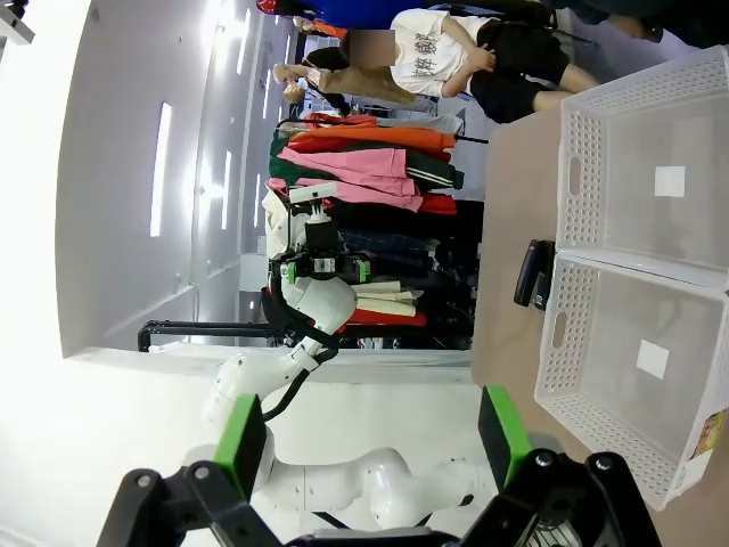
**Estimate, in the real 3D scene, the distance from the black stapler at (532, 274) to the point at (106, 245). Answer in meters. Number only.**
2.39

**What is the depth value of the black stapler at (532, 274) (meters)? Number only.**
0.65

**Estimate depth: the point at (362, 298). Answer in meters. Number only.**
1.96

